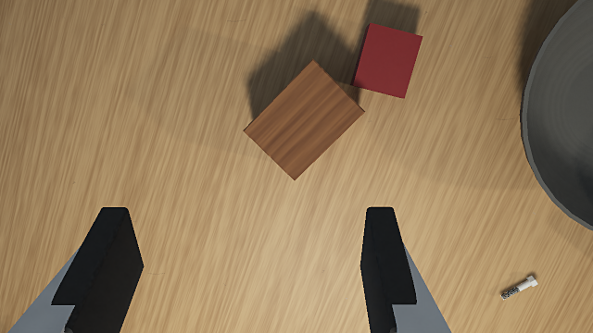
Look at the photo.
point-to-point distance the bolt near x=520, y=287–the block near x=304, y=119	0.227 meters
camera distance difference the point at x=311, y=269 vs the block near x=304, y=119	0.072 meters
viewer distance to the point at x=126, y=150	0.368 meters
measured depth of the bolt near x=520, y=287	0.368 meters
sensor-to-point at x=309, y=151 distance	0.311 meters
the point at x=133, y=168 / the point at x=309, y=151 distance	0.155 meters
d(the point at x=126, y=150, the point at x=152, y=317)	0.148 meters
